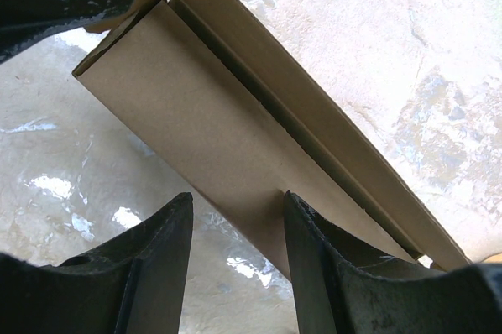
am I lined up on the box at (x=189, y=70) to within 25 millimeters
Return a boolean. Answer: False
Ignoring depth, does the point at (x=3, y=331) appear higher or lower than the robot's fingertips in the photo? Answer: Lower.
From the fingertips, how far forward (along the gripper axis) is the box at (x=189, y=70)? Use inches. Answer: Around 1.4 inches.
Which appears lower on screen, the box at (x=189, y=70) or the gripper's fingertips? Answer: The gripper's fingertips.
